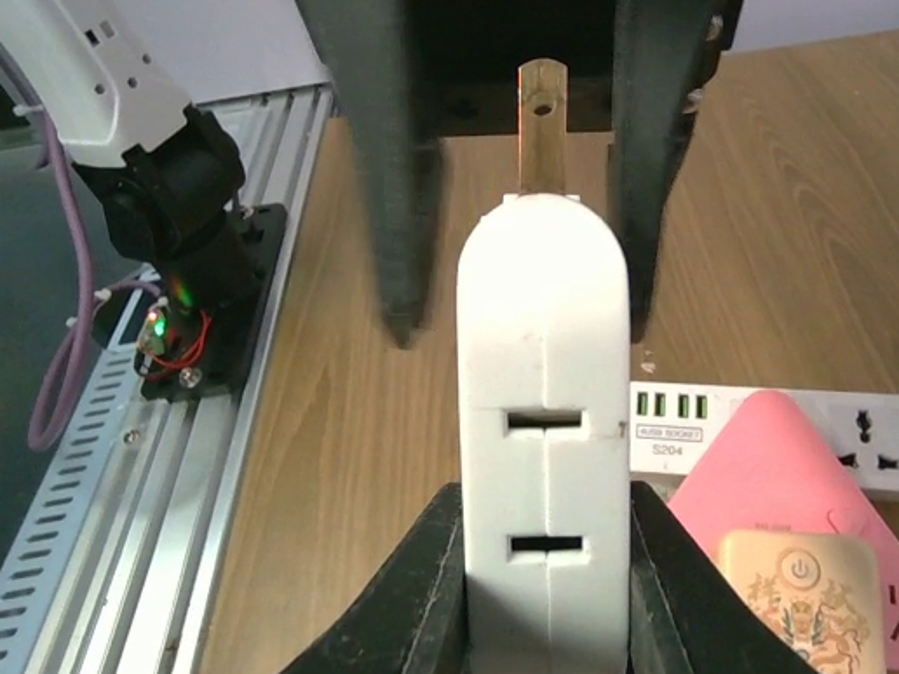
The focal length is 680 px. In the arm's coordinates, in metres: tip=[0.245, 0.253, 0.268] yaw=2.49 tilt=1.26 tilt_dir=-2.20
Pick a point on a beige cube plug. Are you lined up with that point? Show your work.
Beige cube plug: at (811, 586)
Where the gripper would land, going straight down: (548, 522)
Error right in the image ≈ 0.079 m
Error up in the image ≈ 0.053 m (measured parallel to the ground, though from here the point appears below the landing spot)
Image right, in the arm's axes = (cos(yaw), sin(yaw)) = (cos(2.49), sin(2.49)) = (-0.795, 0.606)
Image up, in the arm's axes = (-sin(yaw), cos(yaw)) = (-0.606, -0.795)
Move = error right × image right + error up × image up = 0.079 × (-0.795, 0.606) + 0.053 × (-0.606, -0.795) = (-0.095, 0.006) m
New position = tip + move = (0.245, 0.253) + (-0.095, 0.006) = (0.150, 0.259) m
Distance to move = √((-0.095)² + 0.006²) = 0.095 m
Lined up (within 0.02 m)? 0.095 ≥ 0.02, so no
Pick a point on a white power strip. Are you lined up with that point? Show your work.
White power strip: at (877, 432)
Where the gripper would land, going straight down: (548, 522)
Error right in the image ≈ 0.148 m
Error up in the image ≈ 0.147 m
Image right, in the arm's axes = (cos(yaw), sin(yaw)) = (cos(2.49), sin(2.49)) = (-0.795, 0.606)
Image up, in the arm's axes = (-sin(yaw), cos(yaw)) = (-0.606, -0.795)
Move = error right × image right + error up × image up = 0.148 × (-0.795, 0.606) + 0.147 × (-0.606, -0.795) = (-0.207, -0.027) m
New position = tip + move = (0.245, 0.253) + (-0.207, -0.027) = (0.038, 0.226) m
Distance to move = √((-0.207)² + (-0.027)²) = 0.209 m
Lined up (within 0.02 m)? 0.209 ≥ 0.02, so no
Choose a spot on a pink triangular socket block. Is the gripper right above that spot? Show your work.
Pink triangular socket block: at (769, 476)
Where the gripper would land, going straight down: (548, 522)
Error right in the image ≈ 0.084 m
Error up in the image ≈ 0.117 m
Image right, in the arm's axes = (cos(yaw), sin(yaw)) = (cos(2.49), sin(2.49)) = (-0.795, 0.606)
Image up, in the arm's axes = (-sin(yaw), cos(yaw)) = (-0.606, -0.795)
Move = error right × image right + error up × image up = 0.084 × (-0.795, 0.606) + 0.117 × (-0.606, -0.795) = (-0.138, -0.042) m
New position = tip + move = (0.245, 0.253) + (-0.138, -0.042) = (0.107, 0.211) m
Distance to move = √((-0.138)² + (-0.042)²) = 0.144 m
Lined up (within 0.02 m)? 0.144 ≥ 0.02, so no
